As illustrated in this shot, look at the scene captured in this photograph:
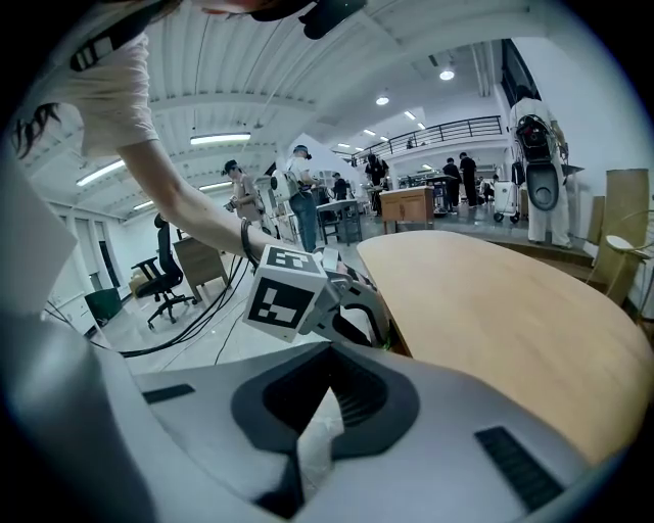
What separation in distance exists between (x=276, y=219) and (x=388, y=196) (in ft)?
10.859

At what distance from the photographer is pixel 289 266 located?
0.130 m

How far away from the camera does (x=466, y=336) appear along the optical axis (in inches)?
6.50

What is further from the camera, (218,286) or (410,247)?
(218,286)

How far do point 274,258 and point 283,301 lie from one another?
39 mm

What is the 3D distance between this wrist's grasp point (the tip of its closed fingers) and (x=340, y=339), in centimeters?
10.0

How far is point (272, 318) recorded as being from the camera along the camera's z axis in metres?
0.133

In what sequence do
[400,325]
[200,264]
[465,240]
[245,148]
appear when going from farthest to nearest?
[245,148] > [200,264] > [465,240] > [400,325]

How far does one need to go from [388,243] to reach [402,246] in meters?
0.085

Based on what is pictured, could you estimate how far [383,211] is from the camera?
190.2 centimetres

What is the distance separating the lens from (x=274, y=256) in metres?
0.138

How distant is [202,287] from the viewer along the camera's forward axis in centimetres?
204.7

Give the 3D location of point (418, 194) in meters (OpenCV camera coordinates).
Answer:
(0.980, -0.765, 1.481)

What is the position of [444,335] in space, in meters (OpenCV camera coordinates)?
(0.165, 0.104, 0.181)

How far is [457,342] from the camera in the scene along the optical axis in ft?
0.534

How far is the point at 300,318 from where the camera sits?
5.58 inches

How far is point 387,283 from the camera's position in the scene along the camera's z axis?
0.352 meters

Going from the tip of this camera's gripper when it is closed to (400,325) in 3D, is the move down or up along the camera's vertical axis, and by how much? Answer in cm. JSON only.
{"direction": "down", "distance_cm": 4.5}

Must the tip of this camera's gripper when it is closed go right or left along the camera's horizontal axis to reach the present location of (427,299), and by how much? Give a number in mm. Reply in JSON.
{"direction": "right", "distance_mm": 196}

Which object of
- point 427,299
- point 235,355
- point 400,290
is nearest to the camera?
point 427,299

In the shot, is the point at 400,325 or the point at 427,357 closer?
the point at 427,357

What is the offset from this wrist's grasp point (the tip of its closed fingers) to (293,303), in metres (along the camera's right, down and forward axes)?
(-0.025, -0.017, 0.026)

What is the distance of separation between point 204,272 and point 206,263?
0.115m

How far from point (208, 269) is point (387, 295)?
6.561ft

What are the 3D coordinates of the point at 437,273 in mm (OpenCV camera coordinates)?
(273, 24, 343)

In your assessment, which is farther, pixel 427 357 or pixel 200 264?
pixel 200 264

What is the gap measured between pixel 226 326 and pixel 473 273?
5.034 ft
